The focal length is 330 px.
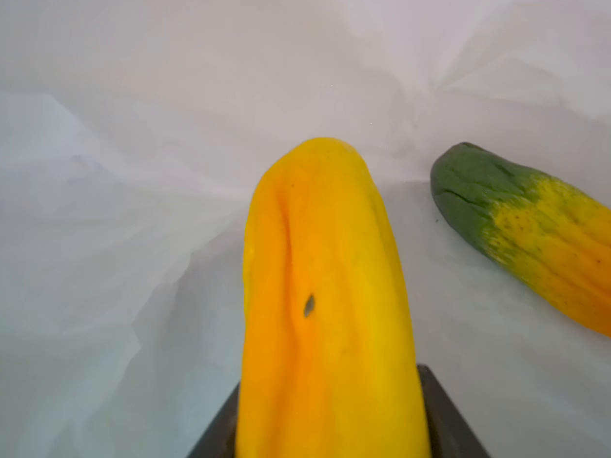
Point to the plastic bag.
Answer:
(68, 115)

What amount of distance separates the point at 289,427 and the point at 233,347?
0.157 m

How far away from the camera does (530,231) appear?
15.3cm

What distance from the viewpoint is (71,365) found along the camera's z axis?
267 mm

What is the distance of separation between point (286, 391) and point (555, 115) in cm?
26.5

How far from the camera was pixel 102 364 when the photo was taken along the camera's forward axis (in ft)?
0.832

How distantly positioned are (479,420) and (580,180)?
14.8cm

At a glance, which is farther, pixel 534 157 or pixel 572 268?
pixel 534 157

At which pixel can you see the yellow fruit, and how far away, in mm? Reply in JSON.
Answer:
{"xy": [322, 317], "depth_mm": 75}

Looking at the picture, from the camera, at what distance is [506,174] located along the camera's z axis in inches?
6.86

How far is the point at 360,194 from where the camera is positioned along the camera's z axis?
8.8cm

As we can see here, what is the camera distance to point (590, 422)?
0.128 meters

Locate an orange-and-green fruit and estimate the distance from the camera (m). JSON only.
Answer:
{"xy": [564, 246], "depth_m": 0.143}

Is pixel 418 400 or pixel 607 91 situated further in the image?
pixel 607 91

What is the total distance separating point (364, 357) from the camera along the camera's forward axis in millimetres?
70

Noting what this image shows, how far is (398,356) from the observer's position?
0.071 m

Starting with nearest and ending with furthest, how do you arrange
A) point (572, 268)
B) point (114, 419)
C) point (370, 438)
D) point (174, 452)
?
point (370, 438)
point (572, 268)
point (174, 452)
point (114, 419)

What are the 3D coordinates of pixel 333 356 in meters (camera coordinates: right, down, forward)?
(0.006, 0.025, 0.071)

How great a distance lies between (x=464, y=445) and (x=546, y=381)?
10.8cm

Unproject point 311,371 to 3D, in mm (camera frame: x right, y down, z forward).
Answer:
(2, 28, 73)
